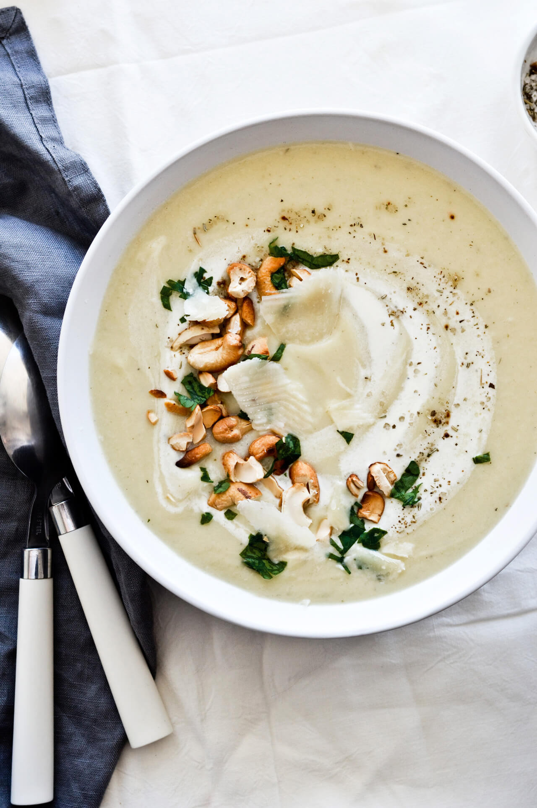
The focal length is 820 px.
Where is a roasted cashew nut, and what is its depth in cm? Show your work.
Position in the image: (233, 495)
Edges: (207, 503), (257, 488)
Span in the image = sqrt((257 - 207)^2 + (503 - 488)^2) = 52 px
Real span: about 2.2 cm
Depth = focal length * real span / span in the image = 820 * 2.2 / 52 = 34.7 cm
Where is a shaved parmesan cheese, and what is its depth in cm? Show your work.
Position in the image: (269, 397)
Edges: (232, 365), (311, 430)
Span in the image = sqrt((311 - 232)^2 + (430 - 365)^2) = 102 px
Real span: about 4.3 cm
Depth = focal length * real span / span in the image = 820 * 4.3 / 102 = 34.6 cm
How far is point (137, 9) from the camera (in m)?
0.38
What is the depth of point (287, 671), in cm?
37.0
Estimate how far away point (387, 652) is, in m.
0.37
